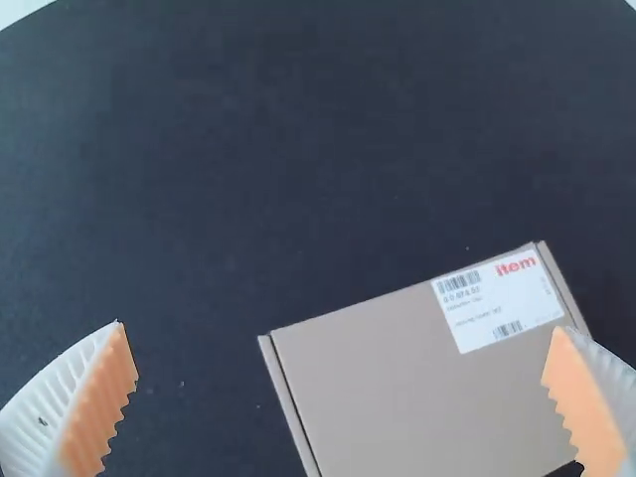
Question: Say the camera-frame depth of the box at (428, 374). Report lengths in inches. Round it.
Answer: 11

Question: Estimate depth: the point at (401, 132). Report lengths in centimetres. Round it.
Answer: 47

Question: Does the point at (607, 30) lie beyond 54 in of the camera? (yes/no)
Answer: no

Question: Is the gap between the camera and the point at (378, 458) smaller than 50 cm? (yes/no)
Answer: yes

